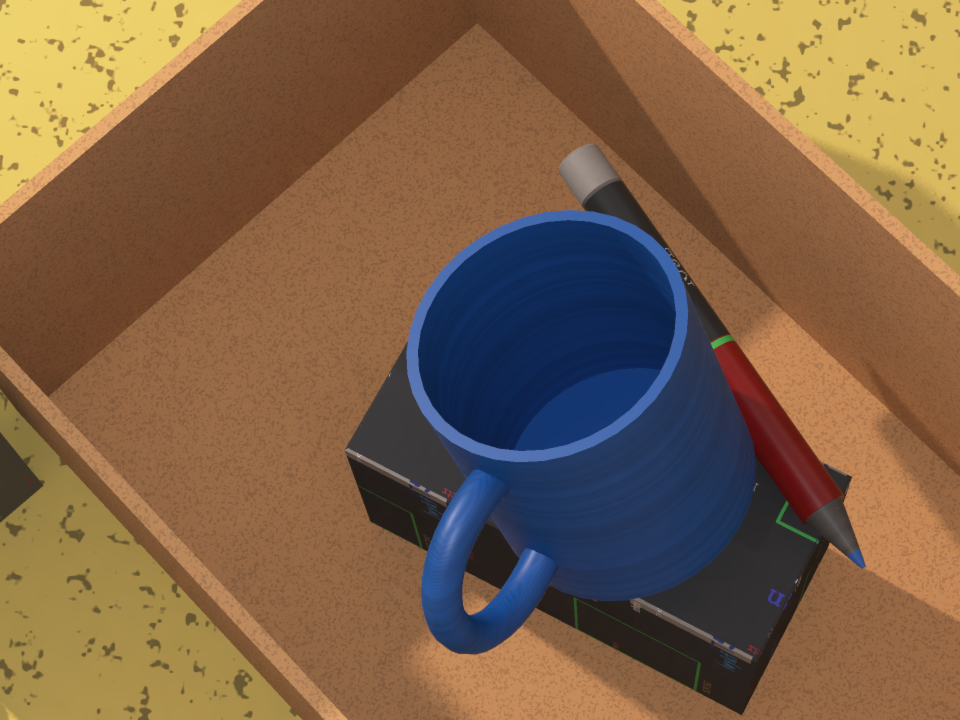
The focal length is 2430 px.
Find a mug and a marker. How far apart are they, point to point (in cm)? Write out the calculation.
Mug: pixel (557, 376), depth ≈ 66.2 cm
Marker: pixel (744, 383), depth ≈ 65.8 cm
Difference in the image plane ≈ 5.1 cm
Depth difference = 66.2 − 65.8 = 0.4 cm
Total distance = √(difference in the image plane² + depth difference²) = √(5.1² + 0.4²) = 5.1 cm
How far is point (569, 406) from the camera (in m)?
0.665
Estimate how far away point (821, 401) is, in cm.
75.1
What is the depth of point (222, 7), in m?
0.809
